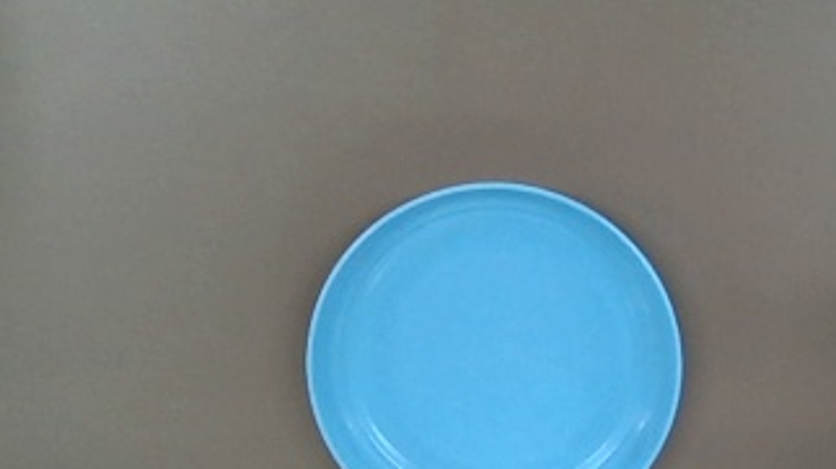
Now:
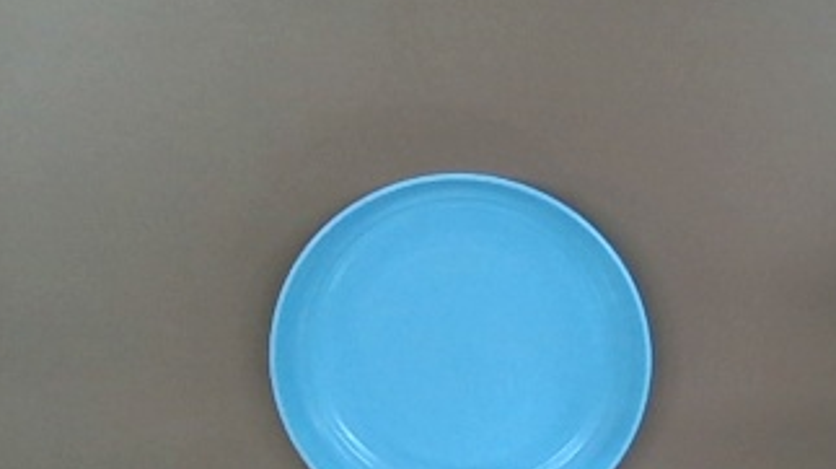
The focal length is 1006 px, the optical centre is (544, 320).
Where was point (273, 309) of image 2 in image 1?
[310, 311]
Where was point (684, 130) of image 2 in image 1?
[720, 148]
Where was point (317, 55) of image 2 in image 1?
[364, 64]
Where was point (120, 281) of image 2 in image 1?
[161, 279]
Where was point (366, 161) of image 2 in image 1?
[408, 169]
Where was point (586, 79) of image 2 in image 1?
[626, 94]
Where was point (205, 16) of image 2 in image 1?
[256, 22]
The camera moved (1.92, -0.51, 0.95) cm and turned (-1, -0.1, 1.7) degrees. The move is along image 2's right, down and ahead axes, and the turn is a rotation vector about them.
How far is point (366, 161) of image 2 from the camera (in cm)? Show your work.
Same point in image 1: (408, 169)
Lens distortion: small
Corrected for the turn = (408, 169) rotated by (1, 0.1, -1.7) degrees = (405, 155)
Parallax in x = 405 − 366 = 39 px
Pixels from centre = 405 − 544 = -139 px
Depth = (focal length × move right − pixels from centre × move ahead) / parallax = (1006 × 1.92 − (-139) × 0.95) / 39 = (1931.52 − (-132.05)) / 39 = 2063.57 / 39 = 52.9 cm
